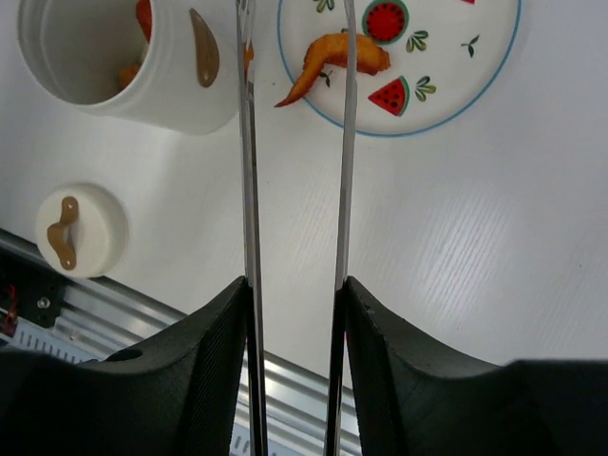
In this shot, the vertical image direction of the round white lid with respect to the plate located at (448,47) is down.
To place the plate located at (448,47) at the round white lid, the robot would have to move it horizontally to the left in the image.
